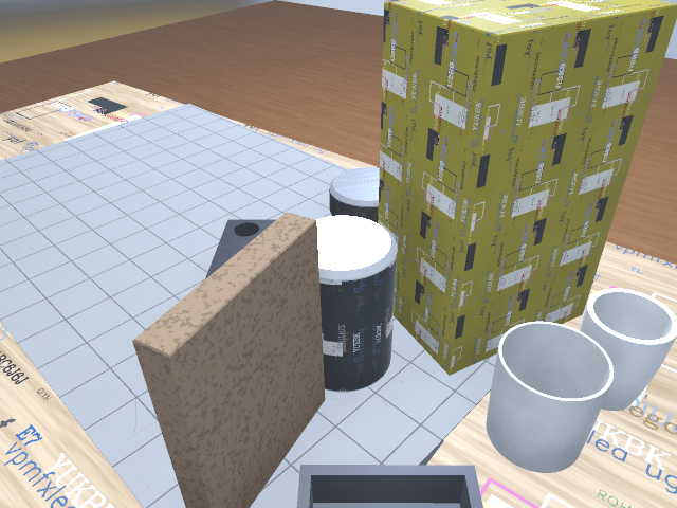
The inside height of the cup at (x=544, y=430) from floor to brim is 7 cm.
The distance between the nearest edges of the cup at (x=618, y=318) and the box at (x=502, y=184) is 4 cm.
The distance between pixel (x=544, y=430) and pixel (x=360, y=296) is 13 cm.
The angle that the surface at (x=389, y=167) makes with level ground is 90°.
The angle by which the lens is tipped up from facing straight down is 55°.
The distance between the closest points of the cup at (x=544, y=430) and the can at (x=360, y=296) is 7 cm.
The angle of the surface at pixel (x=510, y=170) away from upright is 0°.
